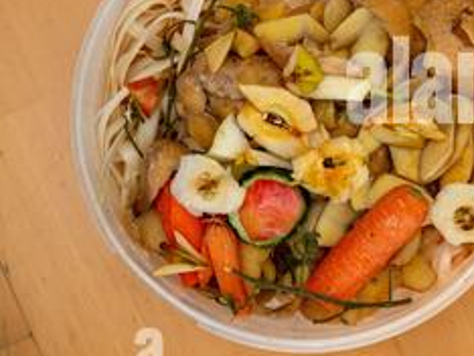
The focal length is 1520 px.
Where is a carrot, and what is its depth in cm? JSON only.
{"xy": [369, 243], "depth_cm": 68.5}
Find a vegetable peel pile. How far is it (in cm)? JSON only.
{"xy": [296, 128], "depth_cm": 68.6}
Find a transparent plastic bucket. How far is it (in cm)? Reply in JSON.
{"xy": [294, 326], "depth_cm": 72.6}
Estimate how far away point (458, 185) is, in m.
0.693
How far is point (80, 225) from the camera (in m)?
0.759
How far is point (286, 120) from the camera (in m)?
0.683
